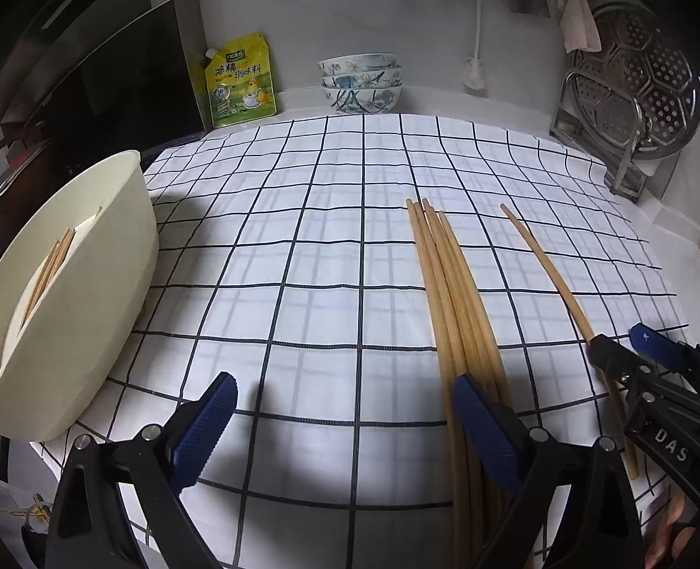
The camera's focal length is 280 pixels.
yellow pouch (x, y): [241, 82]
more distant: the spot at [490, 501] or the spot at [566, 323]: The spot at [566, 323]
range to the spot at [257, 251]: 19 centimetres
